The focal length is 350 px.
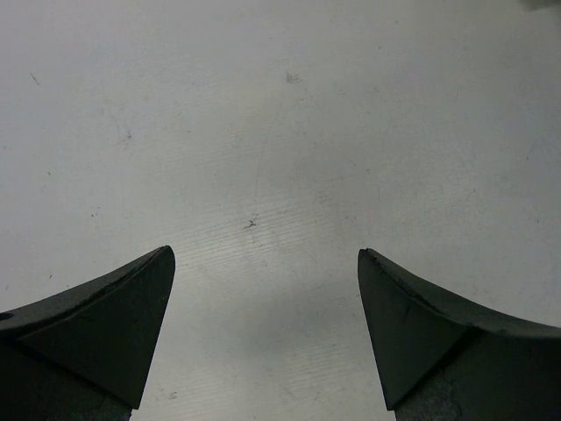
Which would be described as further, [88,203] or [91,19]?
[91,19]

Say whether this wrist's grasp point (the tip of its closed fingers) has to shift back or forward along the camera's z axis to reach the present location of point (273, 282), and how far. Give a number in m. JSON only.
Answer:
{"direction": "forward", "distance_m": 0.205}

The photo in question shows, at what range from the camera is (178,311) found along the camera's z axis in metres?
0.351

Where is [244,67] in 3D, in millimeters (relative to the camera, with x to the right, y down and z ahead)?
(-38, -167, 391)

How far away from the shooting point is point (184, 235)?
363 millimetres

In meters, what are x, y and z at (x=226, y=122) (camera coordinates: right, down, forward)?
(-0.058, -0.102, 0.381)

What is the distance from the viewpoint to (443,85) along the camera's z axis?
15.19 inches

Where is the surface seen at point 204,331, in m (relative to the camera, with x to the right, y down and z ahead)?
(-0.075, 0.118, 0.348)

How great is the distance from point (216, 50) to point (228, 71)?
30 mm

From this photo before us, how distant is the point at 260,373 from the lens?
341mm

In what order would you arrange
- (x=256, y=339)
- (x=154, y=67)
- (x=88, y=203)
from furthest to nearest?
1. (x=154, y=67)
2. (x=88, y=203)
3. (x=256, y=339)

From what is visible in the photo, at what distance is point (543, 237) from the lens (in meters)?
0.359

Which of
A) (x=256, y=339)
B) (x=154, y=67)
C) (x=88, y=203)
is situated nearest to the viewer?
(x=256, y=339)

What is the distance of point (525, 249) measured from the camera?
357 millimetres

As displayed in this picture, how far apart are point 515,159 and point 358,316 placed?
0.796 ft

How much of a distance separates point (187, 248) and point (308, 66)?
0.243m

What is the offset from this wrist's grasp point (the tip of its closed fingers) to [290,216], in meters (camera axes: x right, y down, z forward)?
(0.017, -0.015, 0.215)

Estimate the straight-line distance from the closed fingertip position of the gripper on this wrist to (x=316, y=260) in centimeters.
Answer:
21.5

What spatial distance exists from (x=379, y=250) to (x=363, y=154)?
0.342 feet

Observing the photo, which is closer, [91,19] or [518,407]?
[518,407]

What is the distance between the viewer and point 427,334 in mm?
81

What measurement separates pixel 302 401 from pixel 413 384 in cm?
28.5

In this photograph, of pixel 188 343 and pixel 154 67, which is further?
pixel 154 67

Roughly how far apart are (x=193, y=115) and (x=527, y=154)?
370 mm

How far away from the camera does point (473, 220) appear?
36.2 centimetres

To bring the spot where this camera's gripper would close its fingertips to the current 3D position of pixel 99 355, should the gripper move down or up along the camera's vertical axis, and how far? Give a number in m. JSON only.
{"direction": "down", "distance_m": 0.019}

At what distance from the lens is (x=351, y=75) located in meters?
0.388
